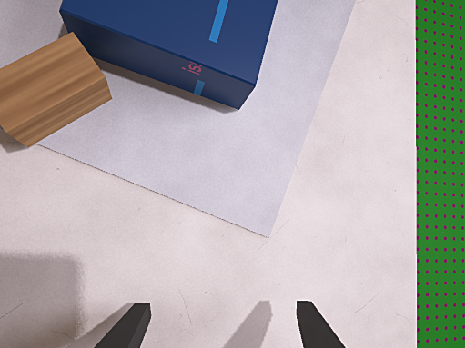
Based on the hand-eye camera, up or down to aim at the block at (43, 90)?
=> up
If the gripper moves 3.5 centimetres in the direction it points, is it still short of the block at (43, 90), or not? (yes/no)
=> no
Is the block at (43, 90) to the gripper's left or to its right?
=> left
